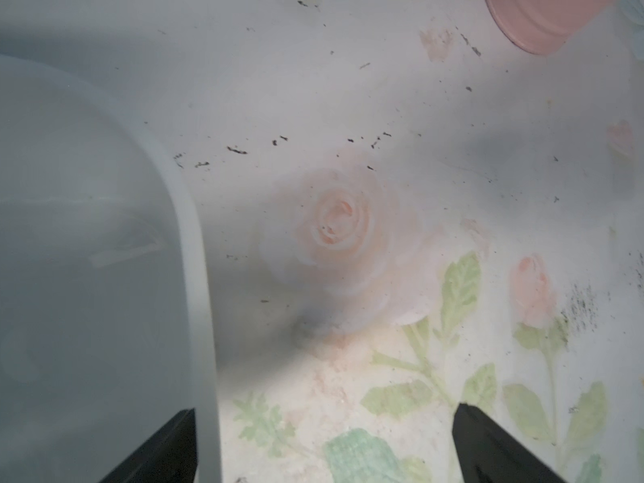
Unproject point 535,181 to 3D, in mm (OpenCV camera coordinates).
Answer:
(164, -42, 207)

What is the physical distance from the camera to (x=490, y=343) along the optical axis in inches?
6.85

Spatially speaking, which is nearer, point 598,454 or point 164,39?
point 164,39

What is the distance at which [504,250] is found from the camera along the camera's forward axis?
18.9 cm

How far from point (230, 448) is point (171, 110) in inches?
6.38

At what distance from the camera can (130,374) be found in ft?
0.393

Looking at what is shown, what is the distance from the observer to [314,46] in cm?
17.5

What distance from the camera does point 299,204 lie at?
0.155m

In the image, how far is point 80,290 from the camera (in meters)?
0.121

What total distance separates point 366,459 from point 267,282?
0.106 metres

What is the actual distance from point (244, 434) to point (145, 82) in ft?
0.571

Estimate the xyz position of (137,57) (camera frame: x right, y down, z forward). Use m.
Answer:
(-0.095, -0.088, 0.147)

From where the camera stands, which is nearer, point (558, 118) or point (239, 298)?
point (239, 298)

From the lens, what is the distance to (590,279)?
206mm

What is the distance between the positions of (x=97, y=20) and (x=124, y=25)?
0.038 feet

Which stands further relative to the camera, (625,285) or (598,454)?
(625,285)

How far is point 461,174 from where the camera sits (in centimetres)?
18.9

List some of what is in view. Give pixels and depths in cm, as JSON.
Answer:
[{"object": "pink pen cup", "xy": [534, 25], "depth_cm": 20.6}]
